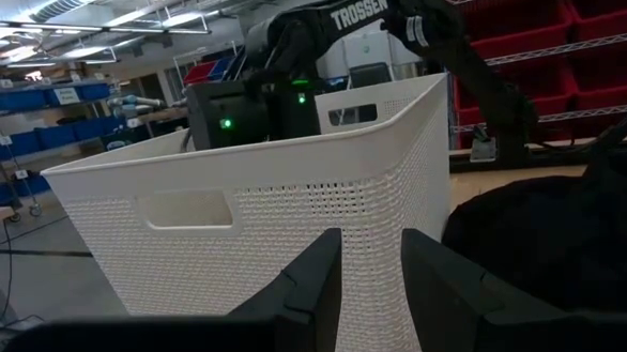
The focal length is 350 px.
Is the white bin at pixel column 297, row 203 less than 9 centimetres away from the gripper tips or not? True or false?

True.

